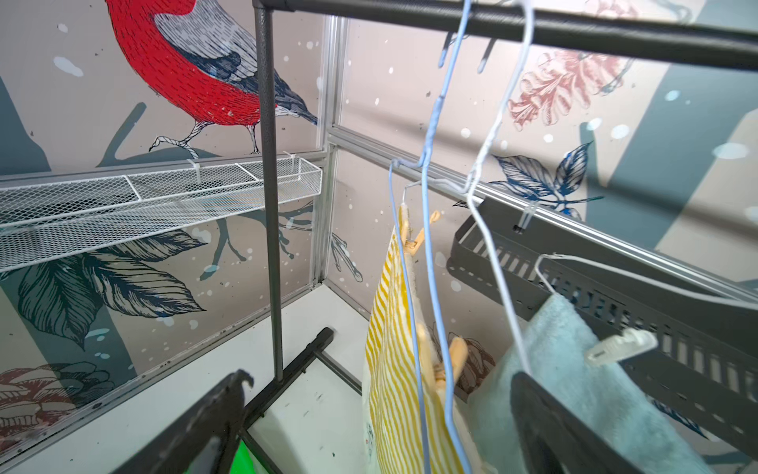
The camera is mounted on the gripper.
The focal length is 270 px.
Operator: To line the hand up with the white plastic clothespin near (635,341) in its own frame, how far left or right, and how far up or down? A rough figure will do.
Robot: right by 201 mm, then down by 74 mm
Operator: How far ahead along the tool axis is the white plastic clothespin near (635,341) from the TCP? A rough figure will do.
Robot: approx. 89 mm
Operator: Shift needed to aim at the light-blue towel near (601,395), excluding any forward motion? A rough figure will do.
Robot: right by 200 mm, then down by 140 mm
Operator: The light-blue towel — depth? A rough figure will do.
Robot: approx. 238 mm
